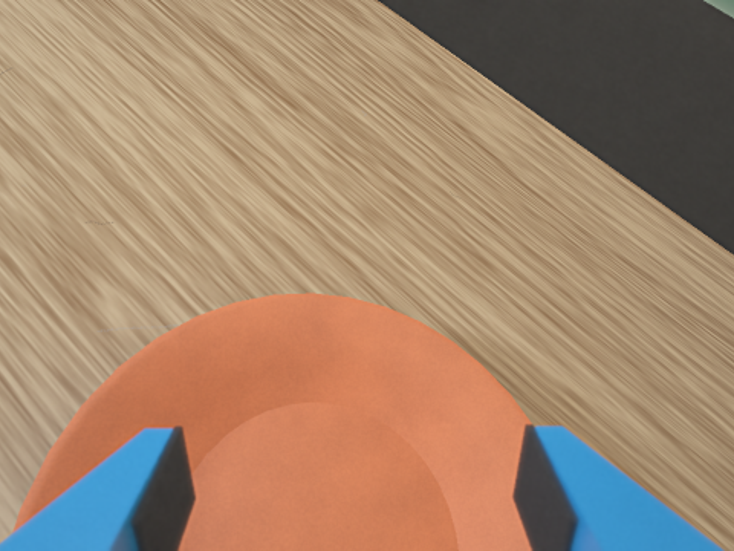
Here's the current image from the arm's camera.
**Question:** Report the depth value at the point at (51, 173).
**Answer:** 0.231 m.

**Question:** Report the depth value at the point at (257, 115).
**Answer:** 0.294 m.

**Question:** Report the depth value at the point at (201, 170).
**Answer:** 0.258 m.

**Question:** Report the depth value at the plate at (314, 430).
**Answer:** 0.193 m.

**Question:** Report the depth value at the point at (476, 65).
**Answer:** 2.156 m.

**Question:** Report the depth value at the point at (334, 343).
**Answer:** 0.205 m.

